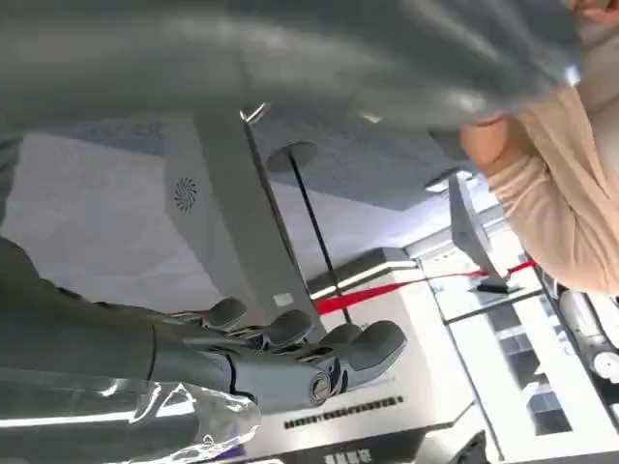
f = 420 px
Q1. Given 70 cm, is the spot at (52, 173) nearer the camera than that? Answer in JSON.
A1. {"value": false}

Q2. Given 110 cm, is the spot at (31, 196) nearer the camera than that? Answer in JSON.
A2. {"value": false}

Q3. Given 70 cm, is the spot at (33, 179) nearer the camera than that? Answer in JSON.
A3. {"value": false}

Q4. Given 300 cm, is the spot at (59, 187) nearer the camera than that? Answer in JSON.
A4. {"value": true}

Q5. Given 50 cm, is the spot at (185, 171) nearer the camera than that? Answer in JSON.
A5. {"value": false}

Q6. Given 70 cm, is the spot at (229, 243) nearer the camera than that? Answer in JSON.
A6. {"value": false}

